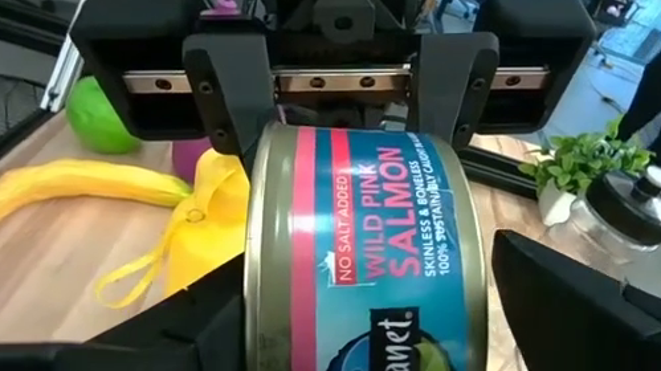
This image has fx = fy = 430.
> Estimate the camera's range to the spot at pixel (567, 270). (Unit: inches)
3.1
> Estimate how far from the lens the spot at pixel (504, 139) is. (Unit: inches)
30.2
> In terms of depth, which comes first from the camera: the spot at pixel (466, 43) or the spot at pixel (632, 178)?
spot at pixel (466, 43)
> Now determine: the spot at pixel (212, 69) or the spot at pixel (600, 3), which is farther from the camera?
spot at pixel (600, 3)
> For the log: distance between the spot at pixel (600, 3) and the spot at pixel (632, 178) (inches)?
197.7
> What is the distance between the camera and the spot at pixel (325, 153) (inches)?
3.7
